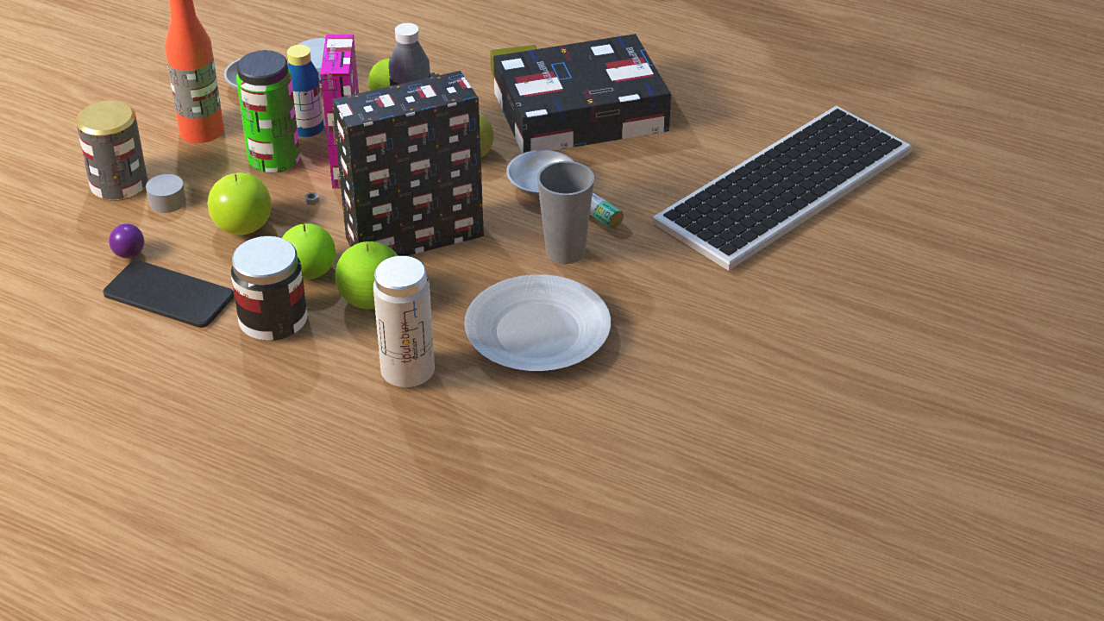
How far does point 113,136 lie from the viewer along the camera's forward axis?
224.8 centimetres

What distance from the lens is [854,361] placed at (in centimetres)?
207.7

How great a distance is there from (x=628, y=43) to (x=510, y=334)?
56.2 cm

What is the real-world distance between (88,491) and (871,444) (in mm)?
850

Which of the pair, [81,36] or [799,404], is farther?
[81,36]

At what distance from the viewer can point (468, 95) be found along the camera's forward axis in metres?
2.122

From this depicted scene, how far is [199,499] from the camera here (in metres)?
1.916

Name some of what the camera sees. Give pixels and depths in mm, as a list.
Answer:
- jar (267, 111): 2288 mm

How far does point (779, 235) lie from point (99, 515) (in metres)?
0.892

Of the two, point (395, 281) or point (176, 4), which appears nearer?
point (395, 281)

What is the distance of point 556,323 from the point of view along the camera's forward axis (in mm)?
2123

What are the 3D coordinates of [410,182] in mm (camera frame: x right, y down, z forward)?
(-170, -154, 2157)

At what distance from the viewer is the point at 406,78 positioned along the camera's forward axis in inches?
91.76

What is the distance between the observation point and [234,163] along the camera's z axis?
7.792 ft

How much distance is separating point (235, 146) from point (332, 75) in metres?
0.251

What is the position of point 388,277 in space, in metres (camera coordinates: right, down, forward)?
(-0.178, -0.036, 1.959)

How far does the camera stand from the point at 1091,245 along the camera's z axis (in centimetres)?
223.7

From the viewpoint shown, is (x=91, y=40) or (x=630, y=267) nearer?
(x=630, y=267)
